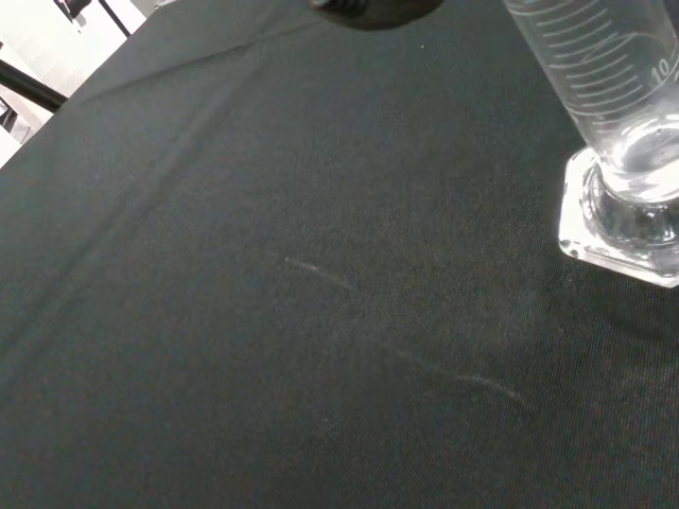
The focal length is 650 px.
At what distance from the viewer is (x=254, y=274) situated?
0.874ft

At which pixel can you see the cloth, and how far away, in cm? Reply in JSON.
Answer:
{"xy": [265, 318], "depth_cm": 24.3}

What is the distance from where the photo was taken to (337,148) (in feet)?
0.994

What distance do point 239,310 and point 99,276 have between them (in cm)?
11.3

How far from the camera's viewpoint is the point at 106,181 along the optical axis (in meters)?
0.415

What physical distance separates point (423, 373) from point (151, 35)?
53.1cm

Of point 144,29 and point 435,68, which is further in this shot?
point 144,29

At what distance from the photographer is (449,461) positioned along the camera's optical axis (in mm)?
167

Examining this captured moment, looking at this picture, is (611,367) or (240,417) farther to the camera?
(240,417)

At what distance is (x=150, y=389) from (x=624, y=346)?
168 millimetres

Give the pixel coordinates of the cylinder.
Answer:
[626,117]

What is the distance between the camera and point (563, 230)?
0.652 feet

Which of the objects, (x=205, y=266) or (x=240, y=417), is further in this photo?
(x=205, y=266)

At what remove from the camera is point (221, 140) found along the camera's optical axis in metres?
0.375

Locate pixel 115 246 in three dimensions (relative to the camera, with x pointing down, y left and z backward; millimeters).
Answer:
(-5, 121, -346)

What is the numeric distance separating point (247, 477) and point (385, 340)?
2.31 inches

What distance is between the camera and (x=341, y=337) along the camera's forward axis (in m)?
0.216

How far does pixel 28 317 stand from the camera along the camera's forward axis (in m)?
0.337

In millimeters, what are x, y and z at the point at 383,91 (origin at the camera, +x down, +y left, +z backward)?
(-81, -20, -320)
